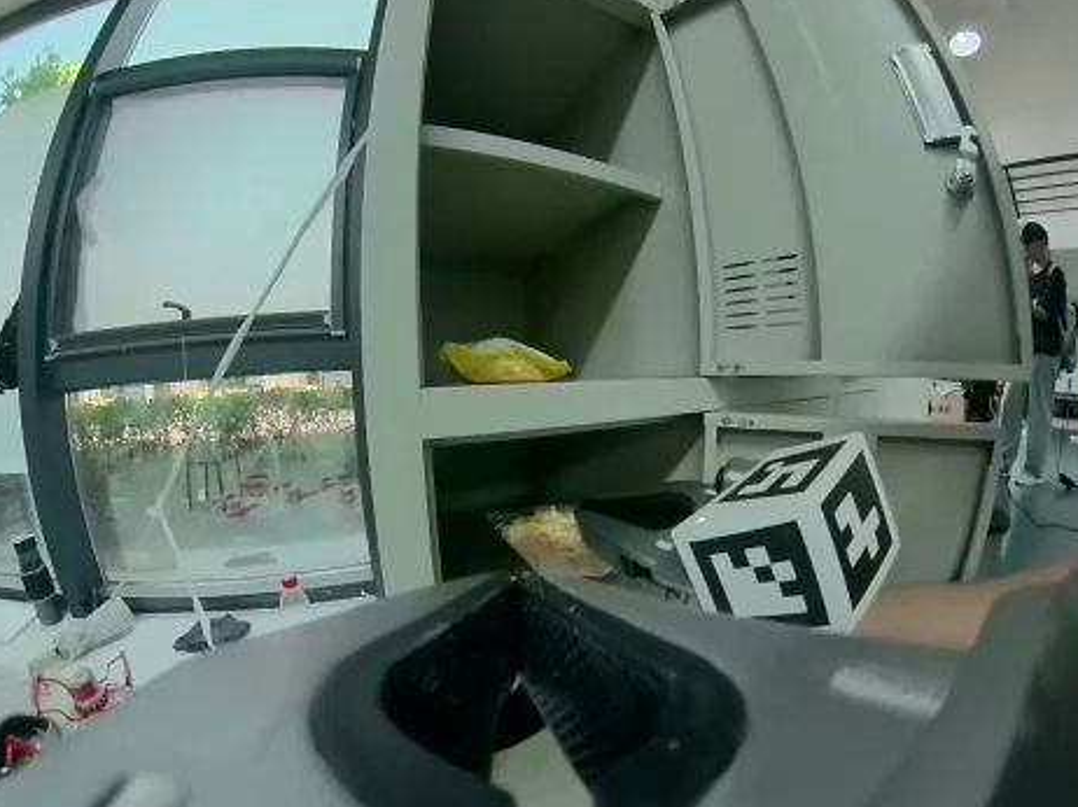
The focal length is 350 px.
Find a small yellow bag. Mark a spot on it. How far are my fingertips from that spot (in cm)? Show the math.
Where the fingertips would meet: pixel (536, 561), depth ≈ 11.0 cm
Small yellow bag: pixel (495, 360), depth ≈ 36.4 cm
Ahead = object depth − fingertip depth = 36.4 − 11.0 = 25.4 cm
Right of the fingertips ≈ -2.5 cm
Down from the fingertips ≈ -9.5 cm
Straight-line distance = √(ahead² + right² + down²) = √(25.4² + (-2.5)² + (-9.5)²) = 27.2 cm
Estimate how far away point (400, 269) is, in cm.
18.3
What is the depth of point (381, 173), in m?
0.174
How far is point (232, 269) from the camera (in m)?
0.701
